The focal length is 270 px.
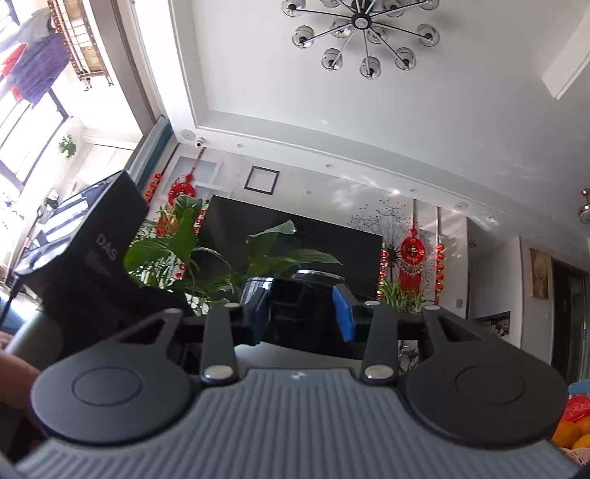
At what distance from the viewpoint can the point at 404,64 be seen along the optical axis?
4.778 ft

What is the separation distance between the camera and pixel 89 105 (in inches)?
100.37

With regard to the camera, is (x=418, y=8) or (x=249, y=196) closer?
(x=418, y=8)

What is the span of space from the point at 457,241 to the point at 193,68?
326.7cm

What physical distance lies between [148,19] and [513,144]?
135.18 inches

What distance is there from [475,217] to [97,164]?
16.395ft

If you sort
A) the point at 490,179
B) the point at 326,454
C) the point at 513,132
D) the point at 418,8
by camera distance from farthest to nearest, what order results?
the point at 490,179, the point at 513,132, the point at 418,8, the point at 326,454

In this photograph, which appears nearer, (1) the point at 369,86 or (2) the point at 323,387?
(2) the point at 323,387

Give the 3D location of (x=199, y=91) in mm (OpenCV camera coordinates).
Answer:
(-1002, -1384, 2385)

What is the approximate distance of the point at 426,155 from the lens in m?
2.563

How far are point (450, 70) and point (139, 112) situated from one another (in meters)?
3.013

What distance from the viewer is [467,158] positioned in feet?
7.837

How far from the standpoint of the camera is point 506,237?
297.8 cm

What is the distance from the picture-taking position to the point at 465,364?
0.052 meters

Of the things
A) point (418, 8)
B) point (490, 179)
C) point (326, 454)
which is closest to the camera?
point (326, 454)

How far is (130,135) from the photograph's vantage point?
9.573ft

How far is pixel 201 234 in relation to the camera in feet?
8.020

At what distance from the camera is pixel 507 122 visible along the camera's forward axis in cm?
182.1

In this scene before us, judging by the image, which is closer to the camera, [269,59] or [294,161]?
[269,59]

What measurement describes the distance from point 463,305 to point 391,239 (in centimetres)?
109.8

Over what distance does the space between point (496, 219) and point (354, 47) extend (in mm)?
2587

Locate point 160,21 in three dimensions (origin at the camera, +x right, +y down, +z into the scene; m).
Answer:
(-1.071, -1.602, 1.458)

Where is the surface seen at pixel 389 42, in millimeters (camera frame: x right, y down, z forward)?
(657, -1371, 1598)
